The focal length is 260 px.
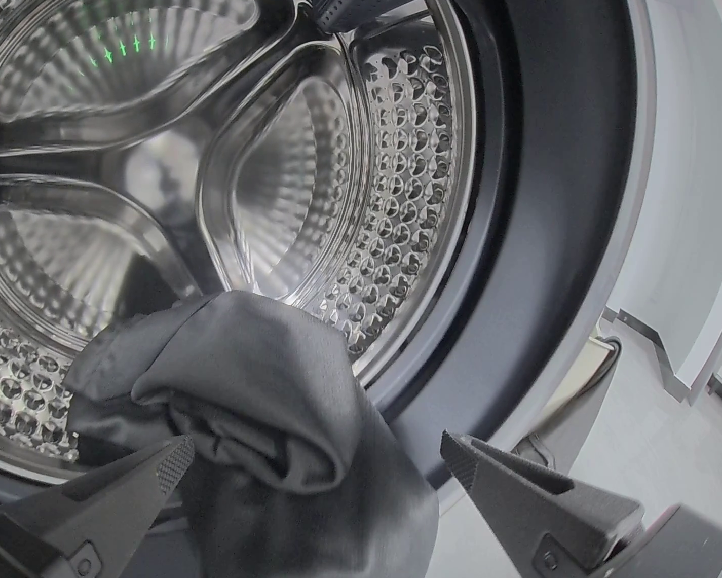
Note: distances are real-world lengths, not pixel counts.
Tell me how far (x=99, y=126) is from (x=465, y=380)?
0.334 metres

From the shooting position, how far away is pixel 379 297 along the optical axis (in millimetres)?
307

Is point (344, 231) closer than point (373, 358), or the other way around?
point (373, 358)

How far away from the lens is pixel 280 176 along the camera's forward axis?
0.293 meters

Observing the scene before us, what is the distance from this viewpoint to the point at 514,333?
0.114 m

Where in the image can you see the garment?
[281, 442]

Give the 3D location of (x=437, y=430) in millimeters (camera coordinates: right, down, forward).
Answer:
(41, 70, 122)

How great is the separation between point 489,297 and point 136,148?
0.299 meters

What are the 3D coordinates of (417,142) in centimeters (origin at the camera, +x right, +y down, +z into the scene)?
(6.3, -15.3, 26.0)

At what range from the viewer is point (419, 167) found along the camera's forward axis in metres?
0.270

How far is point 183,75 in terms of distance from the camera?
166 millimetres

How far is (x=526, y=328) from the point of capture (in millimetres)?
110

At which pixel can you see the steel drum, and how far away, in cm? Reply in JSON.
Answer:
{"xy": [129, 120], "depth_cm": 15.2}

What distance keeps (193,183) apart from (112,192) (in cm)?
8.1

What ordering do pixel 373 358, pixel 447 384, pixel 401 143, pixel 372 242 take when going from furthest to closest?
pixel 372 242 → pixel 401 143 → pixel 373 358 → pixel 447 384

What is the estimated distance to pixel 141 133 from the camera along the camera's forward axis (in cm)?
16.4

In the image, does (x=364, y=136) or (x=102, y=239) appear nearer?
(x=102, y=239)

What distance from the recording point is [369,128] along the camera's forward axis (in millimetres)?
308

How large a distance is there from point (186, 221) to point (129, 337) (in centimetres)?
13.4
